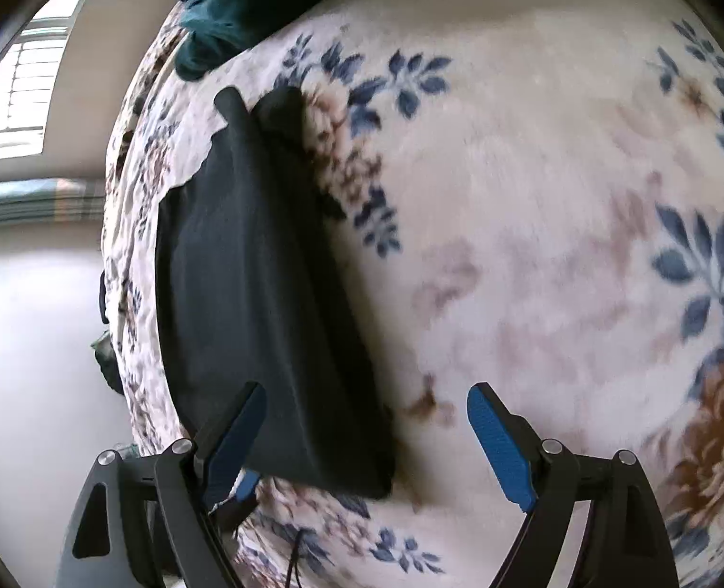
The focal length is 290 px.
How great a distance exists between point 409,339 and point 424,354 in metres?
0.01

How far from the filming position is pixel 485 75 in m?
0.11

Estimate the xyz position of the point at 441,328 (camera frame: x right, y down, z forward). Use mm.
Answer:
(40, 17, 144)

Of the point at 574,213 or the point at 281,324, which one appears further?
the point at 281,324

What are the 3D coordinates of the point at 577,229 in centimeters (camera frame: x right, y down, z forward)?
(9.3, -2.9, 10.0)

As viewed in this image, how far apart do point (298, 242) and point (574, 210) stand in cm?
14.0

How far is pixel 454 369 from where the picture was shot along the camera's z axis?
0.14 metres

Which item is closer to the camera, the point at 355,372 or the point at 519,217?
the point at 519,217

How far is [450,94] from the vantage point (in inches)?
4.85

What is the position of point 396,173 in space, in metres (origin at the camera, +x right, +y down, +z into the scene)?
(0.018, -0.064, 0.147)

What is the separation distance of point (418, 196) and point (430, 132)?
1.41 inches

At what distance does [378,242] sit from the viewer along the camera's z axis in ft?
0.52

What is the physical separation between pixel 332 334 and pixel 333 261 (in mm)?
42

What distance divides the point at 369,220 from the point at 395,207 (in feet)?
0.06

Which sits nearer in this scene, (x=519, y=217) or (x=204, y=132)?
(x=519, y=217)

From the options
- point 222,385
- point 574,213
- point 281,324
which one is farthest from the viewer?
point 222,385

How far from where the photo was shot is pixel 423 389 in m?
0.15

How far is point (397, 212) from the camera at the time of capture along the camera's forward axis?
0.492ft

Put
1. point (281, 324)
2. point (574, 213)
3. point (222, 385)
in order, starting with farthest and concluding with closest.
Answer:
point (222, 385)
point (281, 324)
point (574, 213)

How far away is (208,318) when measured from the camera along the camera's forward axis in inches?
8.47

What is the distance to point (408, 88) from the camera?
0.442 feet

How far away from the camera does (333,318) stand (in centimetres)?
16.1

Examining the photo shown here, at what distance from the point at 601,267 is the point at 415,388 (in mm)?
114
